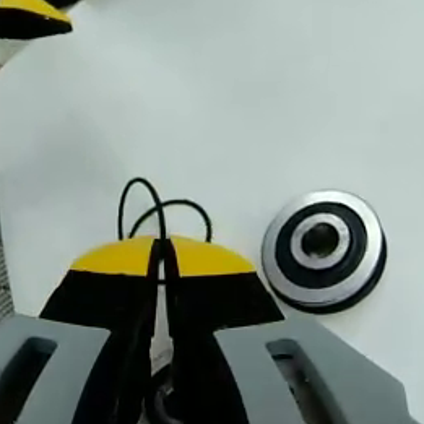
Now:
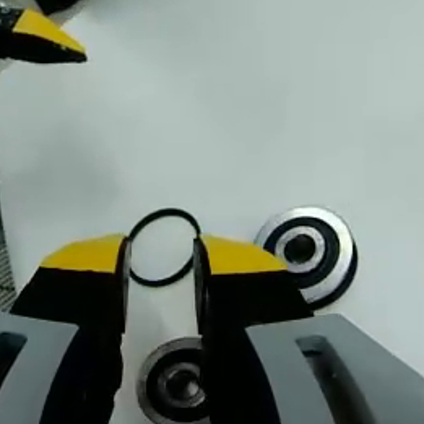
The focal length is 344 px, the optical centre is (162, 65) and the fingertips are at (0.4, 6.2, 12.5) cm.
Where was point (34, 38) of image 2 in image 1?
[17, 11]
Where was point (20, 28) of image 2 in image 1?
[2, 3]
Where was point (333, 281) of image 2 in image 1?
[361, 275]
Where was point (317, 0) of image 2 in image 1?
out of view
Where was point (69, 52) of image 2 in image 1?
[53, 23]
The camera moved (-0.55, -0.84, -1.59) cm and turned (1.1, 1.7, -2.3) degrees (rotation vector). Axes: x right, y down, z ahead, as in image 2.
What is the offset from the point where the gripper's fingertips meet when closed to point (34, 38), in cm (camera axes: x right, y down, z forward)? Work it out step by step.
In image 1: (17, 11)
Lens distortion: too large to triangulate
Depth ≈ 18.7 cm
Right of the camera ≈ -7.3 cm
Down from the camera ≈ -1.6 cm
From the fingertips = (right, down, depth) - fingertips = (-7.3, -1.6, 18.7) - (0.4, 6.2, 12.5) = (-7.7, -7.8, 6.2) cm
Would the fingertips close on that exact spot? no
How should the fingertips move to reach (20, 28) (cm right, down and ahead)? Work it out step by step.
In image 1: (2, 3)
Lens distortion: too large to triangulate
Depth ≈ 18.7 cm
Right of the camera ≈ -8.2 cm
Down from the camera ≈ -2.2 cm
From the fingertips = (right, down, depth) - fingertips = (-8.2, -2.2, 18.7) - (0.4, 6.2, 12.5) = (-8.6, -8.4, 6.2) cm
Would the fingertips close on that exact spot? no
